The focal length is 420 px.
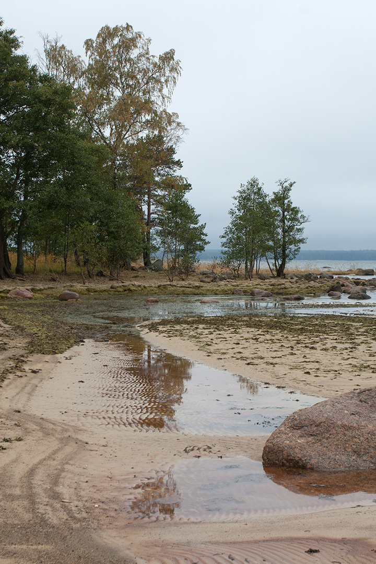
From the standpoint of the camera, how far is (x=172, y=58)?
109 ft

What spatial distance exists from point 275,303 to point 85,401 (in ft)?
58.9

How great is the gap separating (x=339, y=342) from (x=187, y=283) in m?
22.3

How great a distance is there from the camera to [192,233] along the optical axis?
1326 inches

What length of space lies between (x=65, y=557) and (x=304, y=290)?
30.3m

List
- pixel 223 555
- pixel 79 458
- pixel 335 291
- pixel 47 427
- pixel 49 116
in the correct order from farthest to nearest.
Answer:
pixel 335 291, pixel 49 116, pixel 47 427, pixel 79 458, pixel 223 555

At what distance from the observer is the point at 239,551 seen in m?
2.55

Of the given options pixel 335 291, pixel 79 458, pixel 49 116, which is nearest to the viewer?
pixel 79 458

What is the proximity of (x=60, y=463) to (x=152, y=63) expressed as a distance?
3460 centimetres

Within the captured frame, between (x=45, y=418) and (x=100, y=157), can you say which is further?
(x=100, y=157)

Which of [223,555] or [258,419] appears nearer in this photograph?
[223,555]

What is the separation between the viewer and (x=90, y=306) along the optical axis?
63.2ft

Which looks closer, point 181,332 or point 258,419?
point 258,419

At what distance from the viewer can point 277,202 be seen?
41.3 metres

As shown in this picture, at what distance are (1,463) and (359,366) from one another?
6.05 metres

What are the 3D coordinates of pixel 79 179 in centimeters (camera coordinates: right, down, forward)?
(-691, -648, 2667)

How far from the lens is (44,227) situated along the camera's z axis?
26.5 meters

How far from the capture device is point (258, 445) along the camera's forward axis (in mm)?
4391

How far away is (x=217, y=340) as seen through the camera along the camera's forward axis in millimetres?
10633

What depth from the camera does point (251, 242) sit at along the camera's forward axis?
121ft

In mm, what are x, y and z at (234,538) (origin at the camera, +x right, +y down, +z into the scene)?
(302, 1655, 2717)

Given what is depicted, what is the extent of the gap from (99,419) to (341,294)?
86.7ft

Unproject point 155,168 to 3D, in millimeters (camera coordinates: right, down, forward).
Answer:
(-2848, -9911, 36688)
